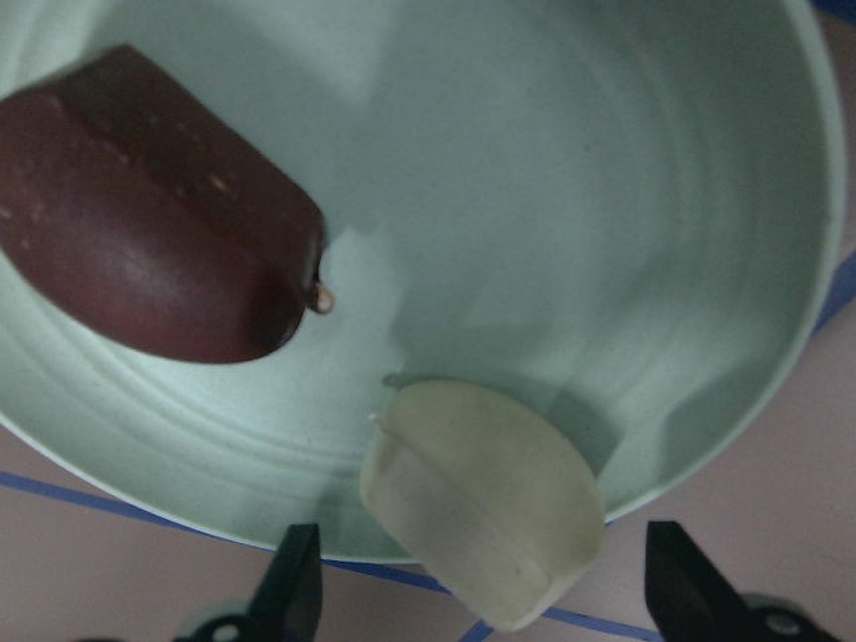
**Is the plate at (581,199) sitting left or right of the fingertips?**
Right.

